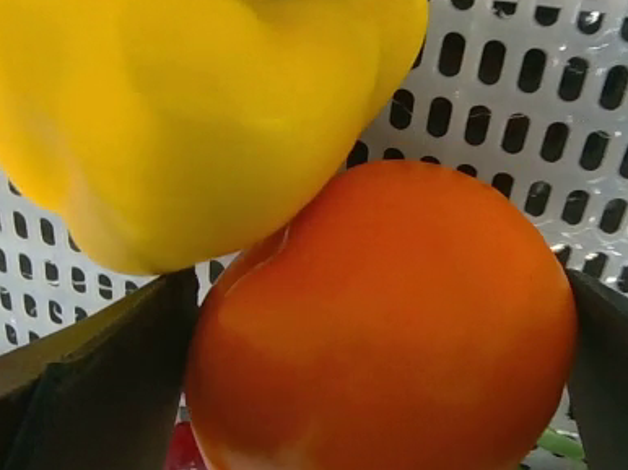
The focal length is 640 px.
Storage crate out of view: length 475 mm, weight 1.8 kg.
Q: What is the distance between the camera and point (x=80, y=352)?
A: 100 mm
Q: Please report the distance between the lens and the orange fruit at (x=383, y=295).
A: 111 mm
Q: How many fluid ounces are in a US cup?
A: 8 fluid ounces
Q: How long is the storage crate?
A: 475 mm
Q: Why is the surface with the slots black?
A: It's white, not black.
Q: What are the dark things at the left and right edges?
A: Gripper fingers
Q: What's the camera's distance to point (x=134, y=168)?
A: 93 mm
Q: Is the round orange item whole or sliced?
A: Whole, as far as visible
